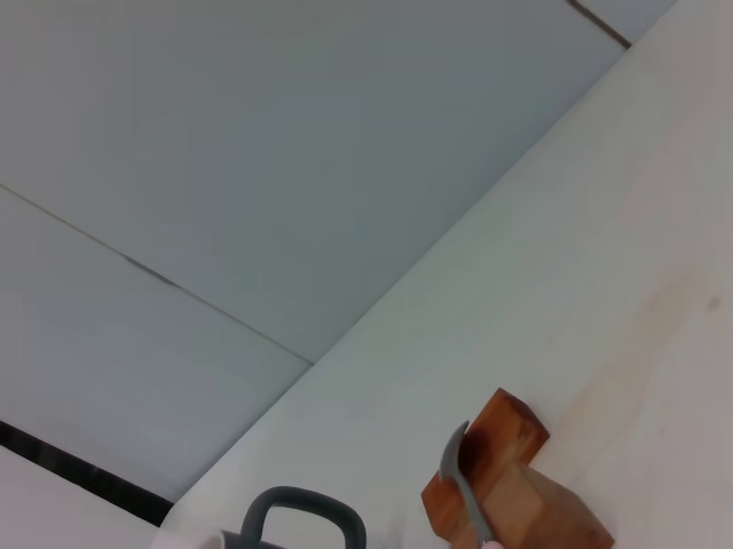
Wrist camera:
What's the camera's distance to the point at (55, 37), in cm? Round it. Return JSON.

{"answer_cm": 51}

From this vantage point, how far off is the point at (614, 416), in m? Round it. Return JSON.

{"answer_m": 0.25}

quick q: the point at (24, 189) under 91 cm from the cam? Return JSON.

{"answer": true}

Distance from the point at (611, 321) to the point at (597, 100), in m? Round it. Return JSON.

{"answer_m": 0.20}

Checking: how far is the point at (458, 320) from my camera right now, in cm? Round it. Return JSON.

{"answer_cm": 43}

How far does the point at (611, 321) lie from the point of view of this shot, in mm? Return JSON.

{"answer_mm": 287}

